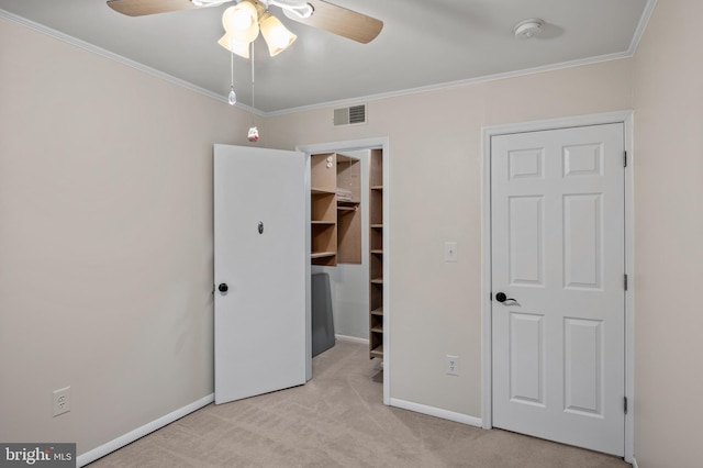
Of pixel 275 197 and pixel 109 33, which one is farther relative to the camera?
pixel 275 197

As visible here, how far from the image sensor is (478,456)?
2.38 m

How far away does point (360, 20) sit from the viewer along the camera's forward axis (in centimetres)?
146

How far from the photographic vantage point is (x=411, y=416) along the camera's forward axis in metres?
2.88

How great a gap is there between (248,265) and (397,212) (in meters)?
1.24

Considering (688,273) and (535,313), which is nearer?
(688,273)

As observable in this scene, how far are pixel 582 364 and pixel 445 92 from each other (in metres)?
2.02

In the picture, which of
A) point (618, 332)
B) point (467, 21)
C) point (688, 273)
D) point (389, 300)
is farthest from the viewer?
point (389, 300)

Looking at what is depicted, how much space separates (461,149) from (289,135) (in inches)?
61.0

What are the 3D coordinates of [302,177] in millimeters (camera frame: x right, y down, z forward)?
(-419, -485, 3379)

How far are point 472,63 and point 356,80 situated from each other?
787mm

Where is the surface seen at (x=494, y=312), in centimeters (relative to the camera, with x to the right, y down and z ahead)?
(98, 54, 271)

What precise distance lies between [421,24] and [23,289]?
2429 mm

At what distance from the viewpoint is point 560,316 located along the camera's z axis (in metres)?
2.52

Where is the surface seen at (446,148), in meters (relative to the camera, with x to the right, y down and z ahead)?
(0.68, -0.61, 2.82)

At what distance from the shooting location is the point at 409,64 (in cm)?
249

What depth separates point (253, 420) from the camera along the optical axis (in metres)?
2.79

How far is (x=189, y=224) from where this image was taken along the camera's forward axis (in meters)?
2.91

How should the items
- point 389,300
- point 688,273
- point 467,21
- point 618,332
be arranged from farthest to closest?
1. point 389,300
2. point 618,332
3. point 467,21
4. point 688,273

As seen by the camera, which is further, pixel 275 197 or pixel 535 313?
pixel 275 197

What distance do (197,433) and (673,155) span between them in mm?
3016

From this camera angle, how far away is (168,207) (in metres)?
2.74

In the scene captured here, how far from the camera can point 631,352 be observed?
232 centimetres
